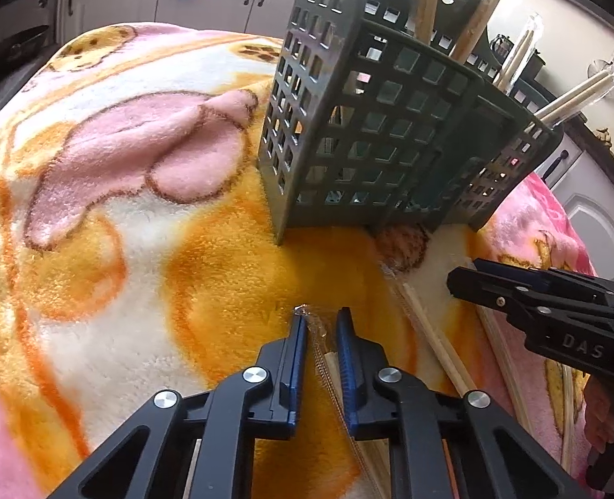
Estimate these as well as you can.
**Question:** distance from camera to pixel column 516, row 53?
A) 260 millimetres
B) 143 millimetres
**Answer:** B)

**Question:** distance from camera to pixel column 412, row 254?
A) 777 millimetres
B) 164 millimetres
C) 357 millimetres
**Answer:** B)

**Question:** distance from camera to pixel column 381, row 11?
A) 222 millimetres
B) 435 millimetres
C) 114 millimetres
**Answer:** C)

